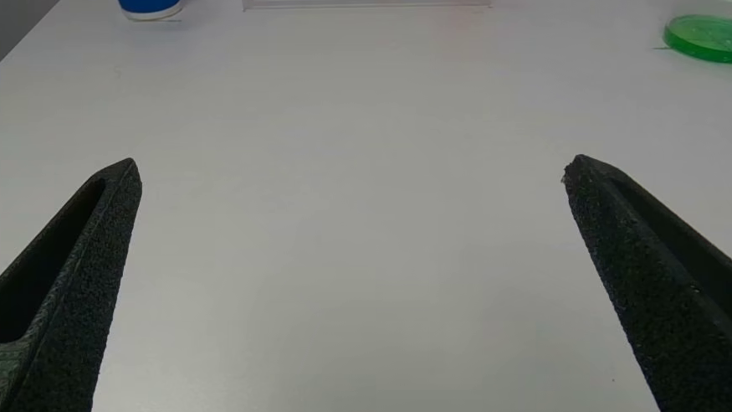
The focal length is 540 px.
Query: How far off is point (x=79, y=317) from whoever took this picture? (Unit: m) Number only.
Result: 0.083
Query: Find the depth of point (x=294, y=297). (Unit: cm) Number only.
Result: 26.2
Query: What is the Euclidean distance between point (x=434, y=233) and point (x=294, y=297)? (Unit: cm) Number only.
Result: 8.5
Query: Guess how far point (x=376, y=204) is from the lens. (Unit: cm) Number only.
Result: 31.3
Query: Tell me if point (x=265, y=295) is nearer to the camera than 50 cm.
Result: Yes.
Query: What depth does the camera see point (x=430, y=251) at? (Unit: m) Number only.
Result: 0.288
